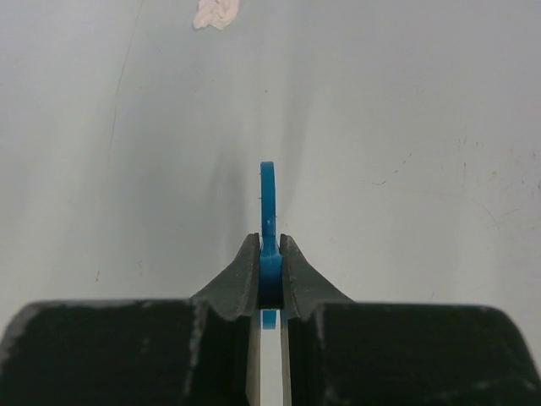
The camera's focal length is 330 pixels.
3D distance between the point at <460, 110> and the point at <512, 185>	10.5 centimeters
3D distance between the point at <113, 203> and the point at <98, 56>	16.6 centimeters
3D distance between the point at <443, 208> and the point at <57, 75>	43.8 centimeters
camera-to-point at <460, 110> distance	38.4 centimeters
